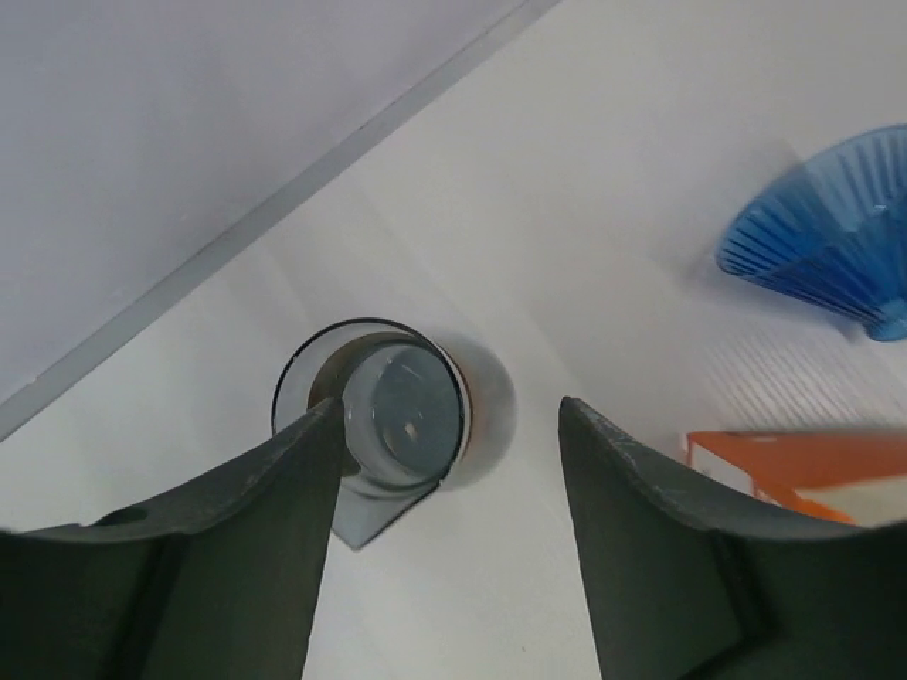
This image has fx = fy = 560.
### Give the along-axis distance from the fingertip plane to the grey cup @ x=390, y=417.
(A) 274 mm (B) 129 mm (C) 89 mm (D) 188 mm
(C) 89 mm

### What side-to-side motion aligns the claw with the grey cup @ x=390, y=417?
(A) left: 37 mm (B) right: 37 mm
(A) left: 37 mm

